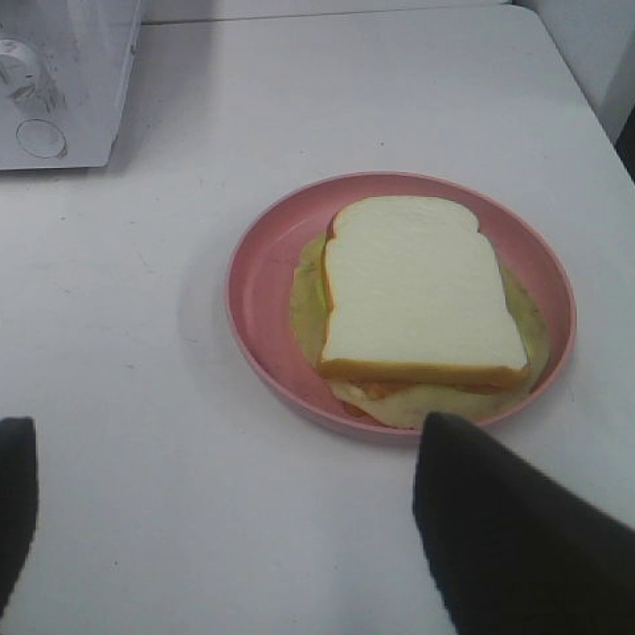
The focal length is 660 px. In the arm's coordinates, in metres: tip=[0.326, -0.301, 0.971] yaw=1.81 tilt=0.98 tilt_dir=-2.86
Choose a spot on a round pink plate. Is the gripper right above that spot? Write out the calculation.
Round pink plate: pixel (259, 283)
Where the gripper would land: below the picture
Offset right in the picture ≈ 0.014 m
Offset up in the picture ≈ 0.220 m
Picture right, in the arm's axes = (cos(yaw), sin(yaw)) = (cos(1.81), sin(1.81)) = (-0.237, 0.972)
Picture up, in the arm's axes = (-sin(yaw), cos(yaw)) = (-0.972, -0.237)
Move = offset right × picture right + offset up × picture up = 0.014 × (-0.237, 0.972) + 0.220 × (-0.972, -0.237) = (-0.217, -0.039) m
New position = tip + move = (0.326, -0.301) + (-0.217, -0.039) = (0.109, -0.340) m
Distance to move = √((-0.217)² + (-0.039)²) = 0.220 m
Lined up (within 0.02 m)? 0.220 ≥ 0.02, so no
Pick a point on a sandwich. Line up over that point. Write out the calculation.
Sandwich: pixel (417, 291)
Where the gripper would land: below the picture
Offset right in the picture ≈ 0.103 m
Offset up in the picture ≈ 0.174 m
Picture right, in the arm's axes = (cos(yaw), sin(yaw)) = (cos(1.81), sin(1.81)) = (-0.237, 0.972)
Picture up, in the arm's axes = (-sin(yaw), cos(yaw)) = (-0.972, -0.237)
Move = offset right × picture right + offset up × picture up = 0.103 × (-0.237, 0.972) + 0.174 × (-0.972, -0.237) = (-0.194, 0.059) m
New position = tip + move = (0.326, -0.301) + (-0.194, 0.059) = (0.132, -0.242) m
Distance to move = √((-0.194)² + 0.059²) = 0.203 m
Lined up to begin with (within 0.02 m)? 0.203 ≥ 0.02, so no
